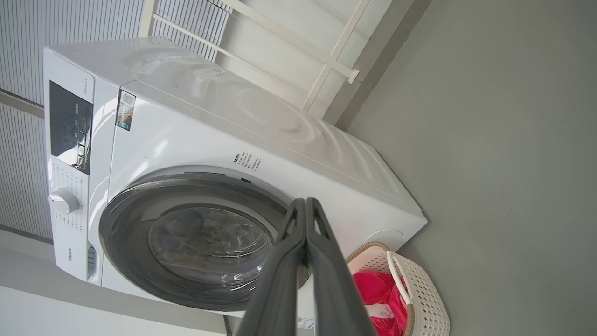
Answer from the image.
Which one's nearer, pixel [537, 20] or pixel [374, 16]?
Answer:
That would be pixel [537, 20].
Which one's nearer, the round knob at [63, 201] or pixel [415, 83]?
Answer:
That would be the round knob at [63, 201].
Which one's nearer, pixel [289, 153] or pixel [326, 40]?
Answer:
That would be pixel [289, 153].
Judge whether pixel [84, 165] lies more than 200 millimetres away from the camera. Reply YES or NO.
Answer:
YES.
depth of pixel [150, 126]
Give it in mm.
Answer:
About 385 millimetres.
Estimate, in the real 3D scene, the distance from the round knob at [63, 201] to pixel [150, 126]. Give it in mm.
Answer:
Looks like 250 millimetres.
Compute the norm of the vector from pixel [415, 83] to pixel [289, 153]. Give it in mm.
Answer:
Close to 707 millimetres.
